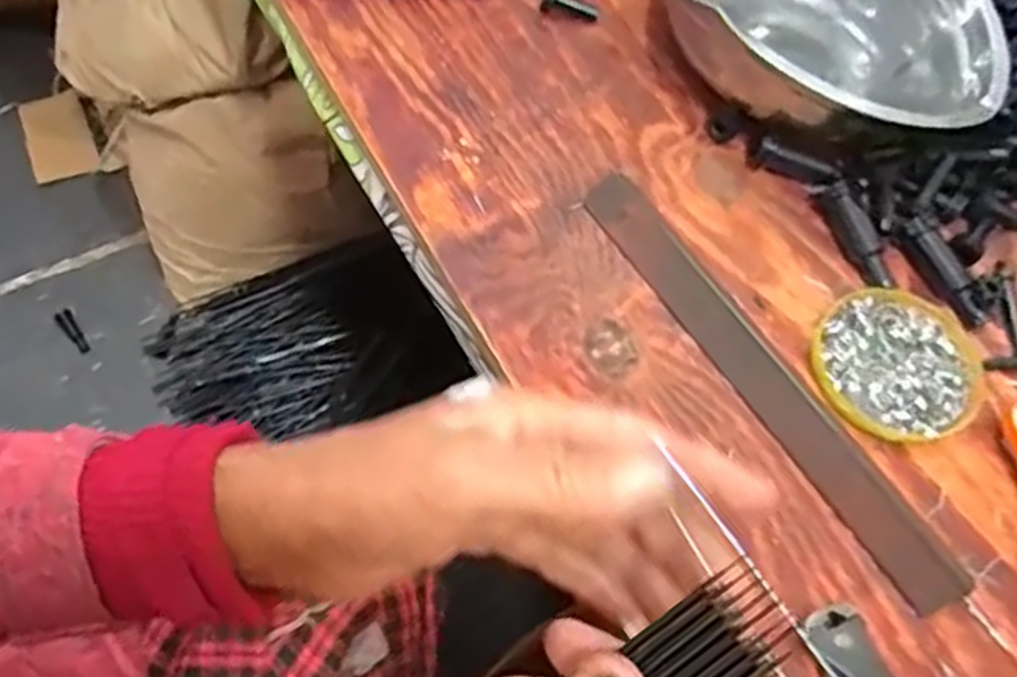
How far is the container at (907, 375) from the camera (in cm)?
47.4
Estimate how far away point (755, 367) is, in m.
0.46
